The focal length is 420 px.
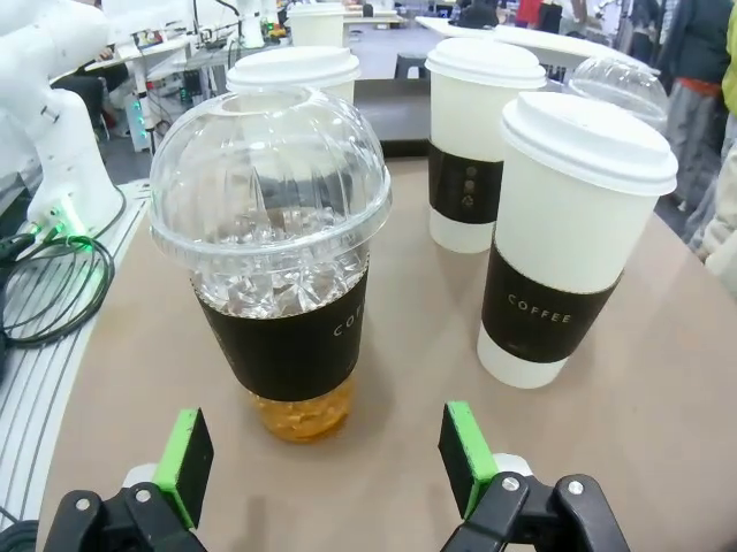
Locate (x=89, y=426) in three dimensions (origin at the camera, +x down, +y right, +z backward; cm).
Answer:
(9.2, -18.5, -22.2)

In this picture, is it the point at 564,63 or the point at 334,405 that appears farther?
the point at 564,63

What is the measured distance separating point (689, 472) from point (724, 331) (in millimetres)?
166

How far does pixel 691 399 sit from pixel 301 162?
30.4cm

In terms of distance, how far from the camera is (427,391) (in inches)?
9.88

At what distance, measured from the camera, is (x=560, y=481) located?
0.084 metres

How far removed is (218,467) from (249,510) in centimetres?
3.2

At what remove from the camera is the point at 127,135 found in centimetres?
285.8

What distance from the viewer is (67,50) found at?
0.442m

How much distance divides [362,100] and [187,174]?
619mm

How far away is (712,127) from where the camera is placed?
5.722ft

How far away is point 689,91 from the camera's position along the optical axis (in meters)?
1.696

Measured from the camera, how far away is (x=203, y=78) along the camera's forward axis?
79.31 inches

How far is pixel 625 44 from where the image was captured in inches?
127.60

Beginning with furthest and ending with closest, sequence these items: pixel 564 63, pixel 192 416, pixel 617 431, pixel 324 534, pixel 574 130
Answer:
pixel 564 63
pixel 617 431
pixel 324 534
pixel 574 130
pixel 192 416

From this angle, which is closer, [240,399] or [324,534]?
[324,534]

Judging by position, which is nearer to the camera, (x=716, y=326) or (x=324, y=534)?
(x=324, y=534)

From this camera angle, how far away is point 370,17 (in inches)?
69.95

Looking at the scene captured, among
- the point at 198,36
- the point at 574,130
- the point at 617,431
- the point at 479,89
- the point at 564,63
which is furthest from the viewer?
the point at 198,36

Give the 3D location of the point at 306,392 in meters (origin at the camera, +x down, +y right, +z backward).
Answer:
(0.047, -0.028, -0.182)

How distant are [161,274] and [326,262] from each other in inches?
10.40

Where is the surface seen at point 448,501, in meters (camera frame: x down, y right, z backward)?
(0.113, 0.042, -0.197)

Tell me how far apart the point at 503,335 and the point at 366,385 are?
3.51 inches
